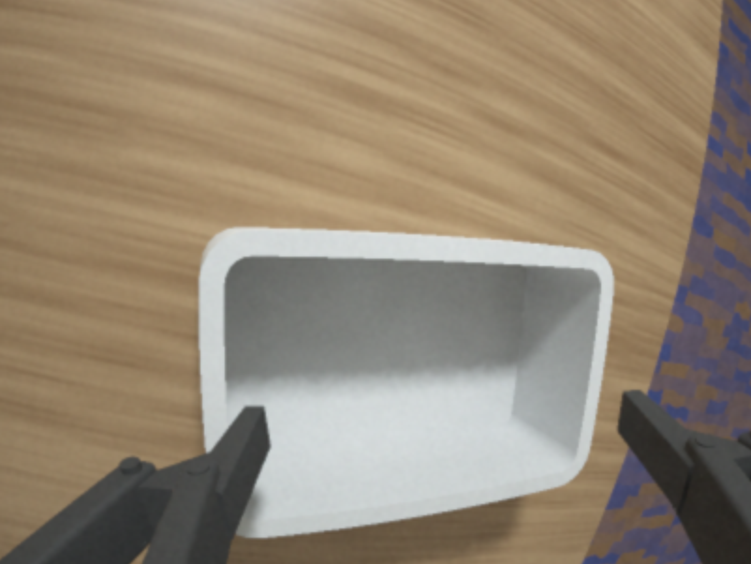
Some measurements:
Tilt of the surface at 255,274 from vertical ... 90°
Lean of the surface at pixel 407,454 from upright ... 0°
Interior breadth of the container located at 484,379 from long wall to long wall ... 8 cm
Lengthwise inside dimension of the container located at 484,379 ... 12 cm
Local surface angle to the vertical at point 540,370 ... 0°
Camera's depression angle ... 70°
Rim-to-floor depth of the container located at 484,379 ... 5 cm
